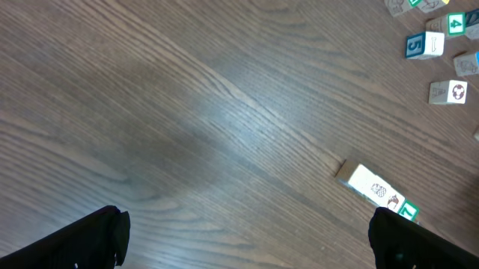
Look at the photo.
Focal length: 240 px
How far ahead of your fingertips is the cream cube located at 466,60, counting only the way the gripper faces (centimetres)? Leave out the unit.
29.3
by how far is the cream cube located at 466,60 above or below the gripper axis in the wrist cam image
(in centimetres)
up by 1.5
Quick one: is the cream cube located at 466,60 leftward of the tool tip? Write 1 for yes and 0 for no.
0
